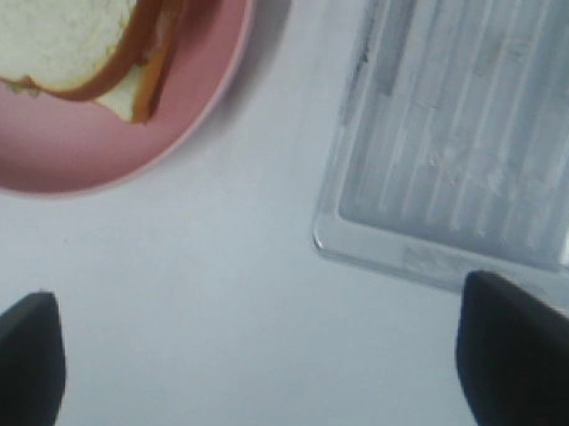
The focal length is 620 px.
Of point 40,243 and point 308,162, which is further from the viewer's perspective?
point 40,243

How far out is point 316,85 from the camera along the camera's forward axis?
288 mm

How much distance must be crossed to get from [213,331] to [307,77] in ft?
0.445

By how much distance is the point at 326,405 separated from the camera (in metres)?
0.318

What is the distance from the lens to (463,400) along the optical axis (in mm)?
307

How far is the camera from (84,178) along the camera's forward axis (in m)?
0.291

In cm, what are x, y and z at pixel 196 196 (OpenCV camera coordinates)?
(-4.4, -0.8, 30.7)

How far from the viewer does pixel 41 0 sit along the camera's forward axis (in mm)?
242

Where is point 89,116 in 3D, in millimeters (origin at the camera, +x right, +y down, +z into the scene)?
(-96, -48, 301)

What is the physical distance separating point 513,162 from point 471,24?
0.063 metres

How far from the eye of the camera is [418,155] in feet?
0.942

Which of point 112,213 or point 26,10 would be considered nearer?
point 26,10

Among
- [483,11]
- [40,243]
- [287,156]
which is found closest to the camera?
[483,11]

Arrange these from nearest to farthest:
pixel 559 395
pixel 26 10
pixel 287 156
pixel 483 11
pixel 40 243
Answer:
pixel 559 395 → pixel 26 10 → pixel 483 11 → pixel 287 156 → pixel 40 243

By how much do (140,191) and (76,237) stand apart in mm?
44

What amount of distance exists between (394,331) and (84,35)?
0.194 m

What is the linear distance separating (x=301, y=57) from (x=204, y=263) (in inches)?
4.42

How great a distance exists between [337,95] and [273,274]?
0.093 meters

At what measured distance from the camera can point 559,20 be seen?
0.267 m

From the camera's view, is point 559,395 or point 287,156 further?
point 287,156

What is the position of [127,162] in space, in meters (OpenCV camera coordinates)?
(-0.074, -0.024, 0.289)

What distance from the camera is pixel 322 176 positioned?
0.296 m

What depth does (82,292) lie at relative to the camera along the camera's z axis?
0.327m
